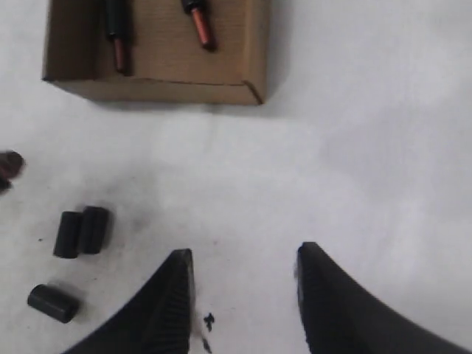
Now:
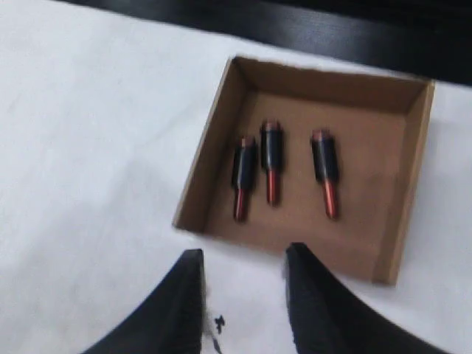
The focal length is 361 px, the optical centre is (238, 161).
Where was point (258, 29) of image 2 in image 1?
out of view
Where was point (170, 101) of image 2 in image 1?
out of view
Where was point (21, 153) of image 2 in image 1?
out of view
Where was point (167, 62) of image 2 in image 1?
out of view
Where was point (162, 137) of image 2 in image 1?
out of view
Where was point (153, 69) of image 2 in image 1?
out of view
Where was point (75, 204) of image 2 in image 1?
out of view
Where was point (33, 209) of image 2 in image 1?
out of view
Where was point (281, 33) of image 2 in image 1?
out of view
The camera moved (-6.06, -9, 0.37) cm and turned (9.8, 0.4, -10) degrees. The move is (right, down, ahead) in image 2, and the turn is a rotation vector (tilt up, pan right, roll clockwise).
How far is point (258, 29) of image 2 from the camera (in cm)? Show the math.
In image 1: out of view, so can't triangulate
Depth ≈ 33.1 cm
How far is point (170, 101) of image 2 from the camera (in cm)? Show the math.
In image 1: out of view, so can't triangulate
Depth ≈ 33.2 cm
